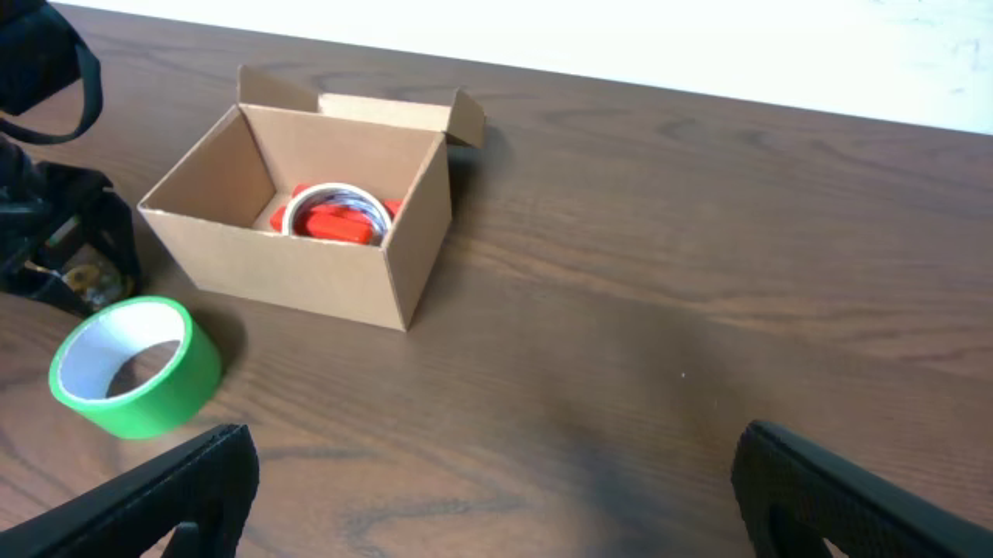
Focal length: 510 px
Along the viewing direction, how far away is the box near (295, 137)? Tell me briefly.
43.8 cm or so.
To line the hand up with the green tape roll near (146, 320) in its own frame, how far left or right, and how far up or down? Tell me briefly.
You'd move 26.1 cm left and 11.4 cm down.
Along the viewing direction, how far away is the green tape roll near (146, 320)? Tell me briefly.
37.4 cm or so.
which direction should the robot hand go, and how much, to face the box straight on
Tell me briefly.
The offset is 17.4 cm left and 0.0 cm up.
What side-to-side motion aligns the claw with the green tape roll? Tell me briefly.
I'd say 26.1 cm left.
